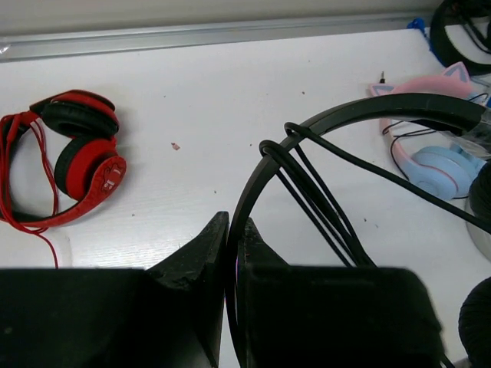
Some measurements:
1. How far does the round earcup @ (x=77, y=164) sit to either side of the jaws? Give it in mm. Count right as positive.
-193
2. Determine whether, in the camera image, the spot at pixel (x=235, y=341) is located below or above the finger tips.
below
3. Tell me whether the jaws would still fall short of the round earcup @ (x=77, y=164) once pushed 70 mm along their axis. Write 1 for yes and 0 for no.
1
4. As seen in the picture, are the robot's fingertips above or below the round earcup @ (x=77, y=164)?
below
